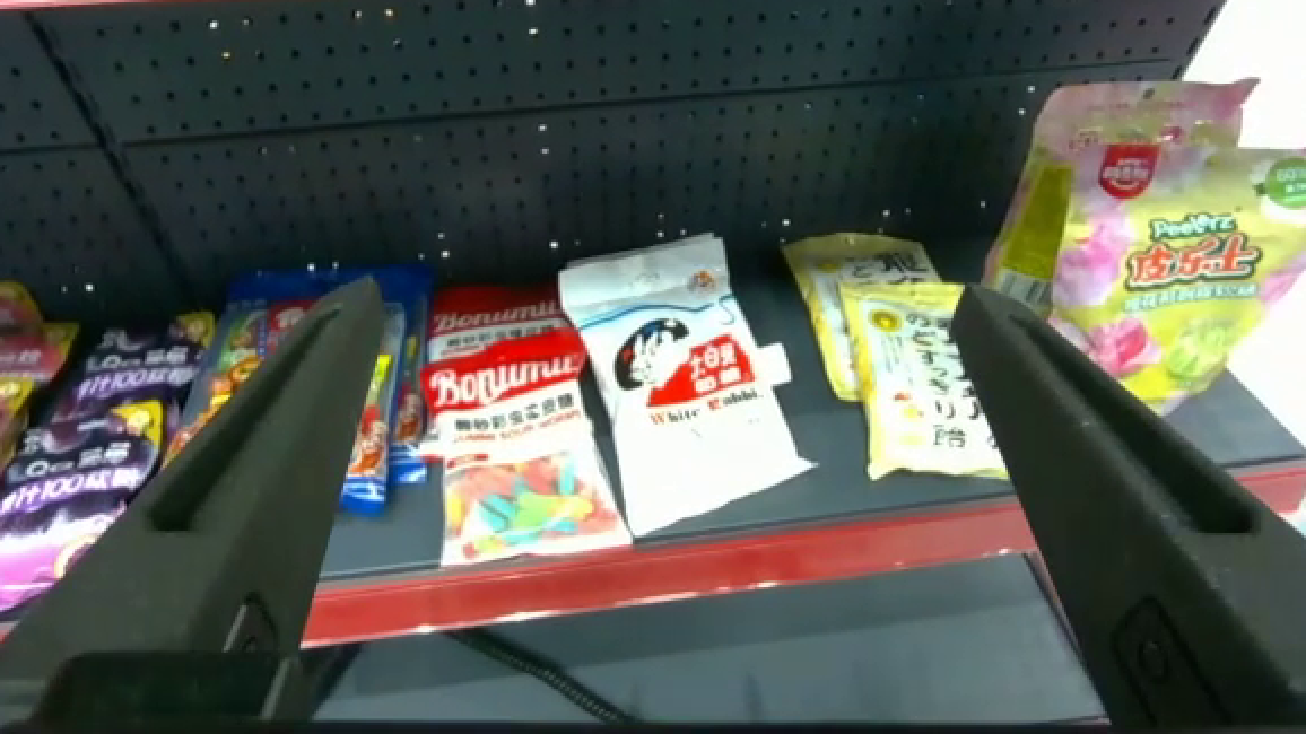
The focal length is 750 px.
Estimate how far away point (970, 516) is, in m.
0.528
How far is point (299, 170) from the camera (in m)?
0.602
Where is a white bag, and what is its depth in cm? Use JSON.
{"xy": [674, 373], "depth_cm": 55.8}
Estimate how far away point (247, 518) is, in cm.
8.0
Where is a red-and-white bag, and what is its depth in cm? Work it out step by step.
Position in the image: (507, 430)
Edge pixels: (507, 340), (536, 555)
Size in pixels = √((536 - 507)² + (555 - 340)²) = 217 px
Actual size ≈ 16.6 cm
Depth = focal length × actual size / size in pixels = 750 × 16.6 / 217 = 57.4 cm
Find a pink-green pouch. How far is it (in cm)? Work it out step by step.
Position in the image: (1151, 215)
Edge pixels: (1058, 270), (1288, 284)
Size in pixels = √((1288 - 1058)² + (284 - 270)²) = 230 px
Actual size ≈ 15.2 cm
Depth = focal length × actual size / size in pixels = 750 × 15.2 / 230 = 49.6 cm
